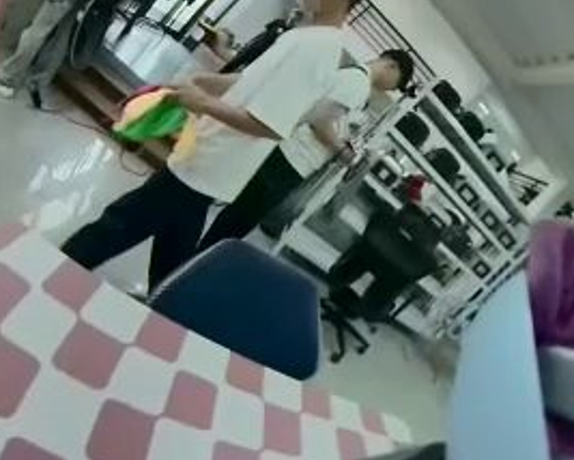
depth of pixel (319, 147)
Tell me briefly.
Somewhere near 5.6 feet.
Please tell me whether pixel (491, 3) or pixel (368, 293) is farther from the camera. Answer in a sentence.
Pixel (491, 3) lies farther out.
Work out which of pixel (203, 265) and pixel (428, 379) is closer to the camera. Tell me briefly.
Pixel (203, 265), it seems.
